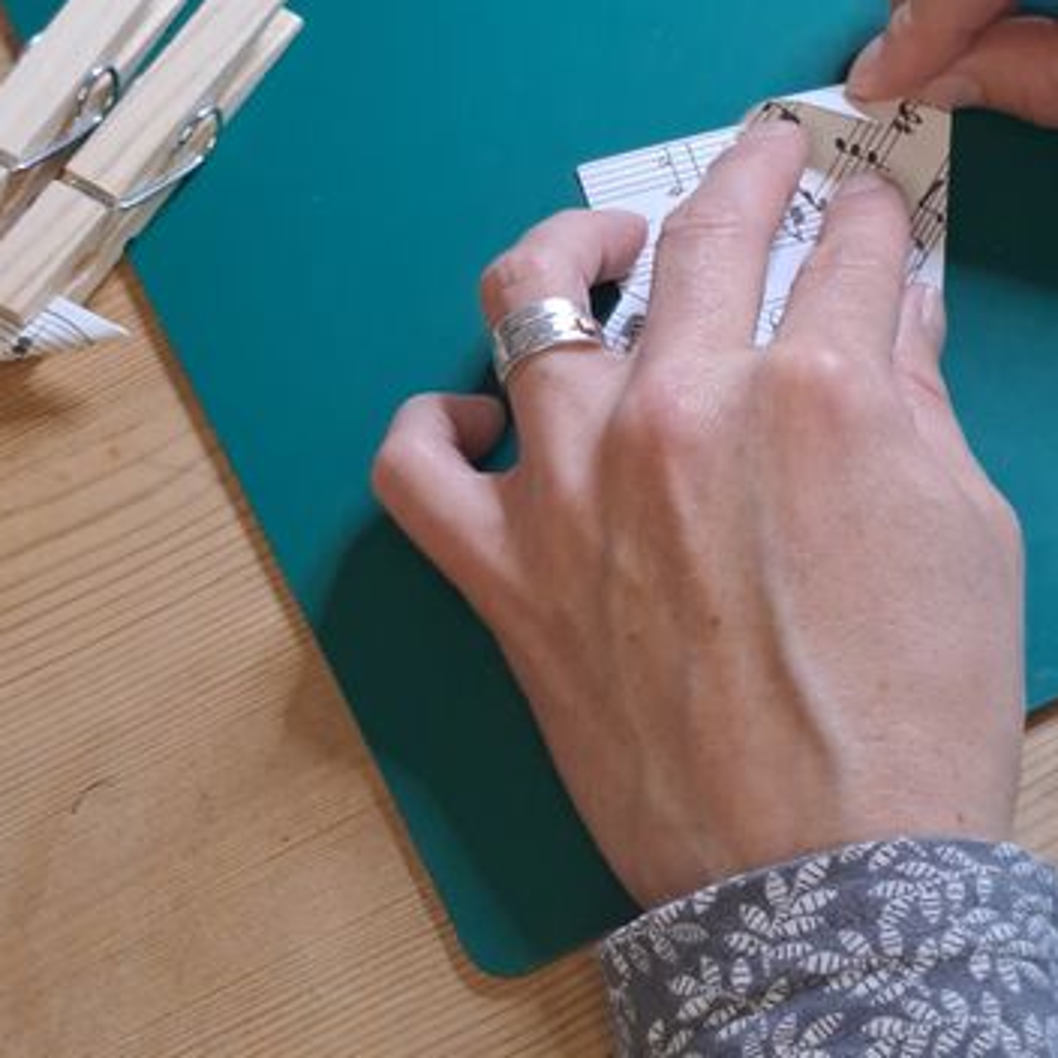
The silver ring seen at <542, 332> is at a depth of 49.5 centimetres.
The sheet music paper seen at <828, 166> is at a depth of 53.3 centimetres.
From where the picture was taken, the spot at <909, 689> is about 45.5 centimetres away.
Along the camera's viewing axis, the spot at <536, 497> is 48.2 centimetres out.
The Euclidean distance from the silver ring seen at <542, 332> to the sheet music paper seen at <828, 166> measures 6.7 centimetres.
